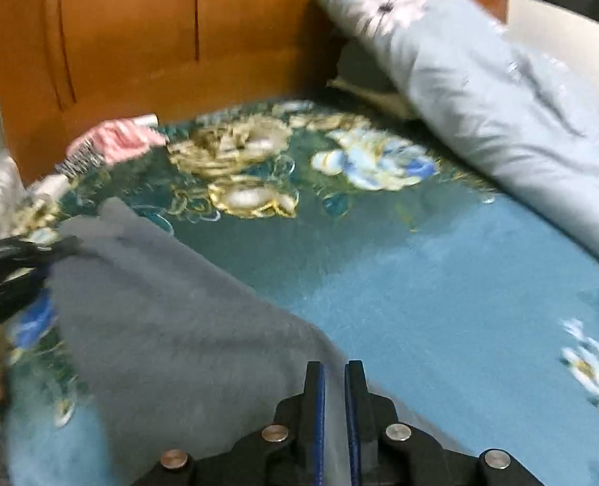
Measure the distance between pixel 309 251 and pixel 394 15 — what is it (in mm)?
454

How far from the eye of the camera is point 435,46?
0.468m

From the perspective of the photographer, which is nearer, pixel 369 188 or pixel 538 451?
pixel 538 451

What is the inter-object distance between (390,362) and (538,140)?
0.449m

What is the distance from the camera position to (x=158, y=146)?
50.7 cm

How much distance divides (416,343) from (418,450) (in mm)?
189

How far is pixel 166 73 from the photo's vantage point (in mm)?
559

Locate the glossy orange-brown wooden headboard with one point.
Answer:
(148, 32)

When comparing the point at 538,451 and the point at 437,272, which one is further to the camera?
the point at 437,272

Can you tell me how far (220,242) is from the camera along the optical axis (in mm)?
327

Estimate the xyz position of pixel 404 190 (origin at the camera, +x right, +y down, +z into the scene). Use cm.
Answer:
(13.7, -7.2, 41.2)

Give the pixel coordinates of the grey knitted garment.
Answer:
(164, 326)

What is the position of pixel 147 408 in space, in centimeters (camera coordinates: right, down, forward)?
(-10.9, 11.0, 18.8)

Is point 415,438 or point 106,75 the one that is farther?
point 106,75

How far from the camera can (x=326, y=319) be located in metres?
0.253

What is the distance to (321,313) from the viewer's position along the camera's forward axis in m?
0.257

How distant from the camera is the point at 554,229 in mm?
355

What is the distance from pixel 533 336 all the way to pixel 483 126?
12.80 inches

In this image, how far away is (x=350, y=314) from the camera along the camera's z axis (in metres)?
0.257

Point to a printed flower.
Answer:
(387, 8)
